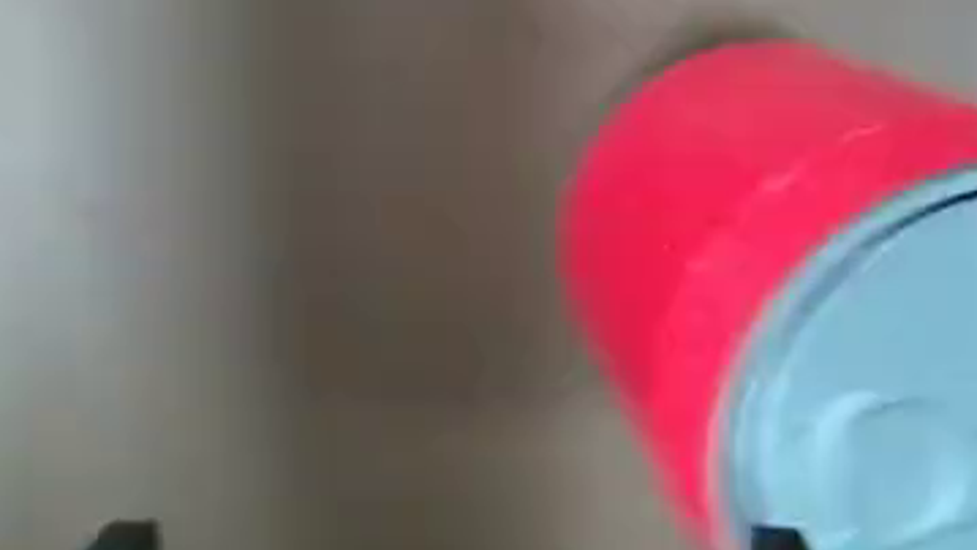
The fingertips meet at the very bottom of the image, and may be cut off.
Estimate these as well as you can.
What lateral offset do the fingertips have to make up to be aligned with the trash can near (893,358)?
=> Something like 0.114 m to the right.
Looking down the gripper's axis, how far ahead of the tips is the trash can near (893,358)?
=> The trash can near (893,358): 0.148 m.
